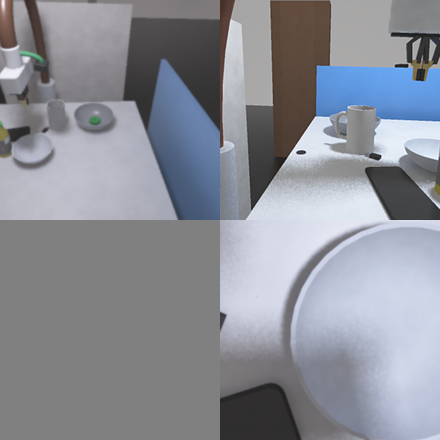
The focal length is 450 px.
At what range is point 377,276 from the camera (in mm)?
306

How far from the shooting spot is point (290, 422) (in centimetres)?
31.5

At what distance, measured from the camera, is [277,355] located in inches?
12.43

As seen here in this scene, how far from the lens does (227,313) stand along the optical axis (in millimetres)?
309

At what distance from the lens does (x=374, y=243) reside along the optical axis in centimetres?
28.1

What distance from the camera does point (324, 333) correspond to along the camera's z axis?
30.4 centimetres

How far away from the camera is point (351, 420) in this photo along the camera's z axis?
0.292 m

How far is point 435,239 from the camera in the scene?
27.9 centimetres

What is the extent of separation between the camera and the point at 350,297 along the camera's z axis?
1.010ft
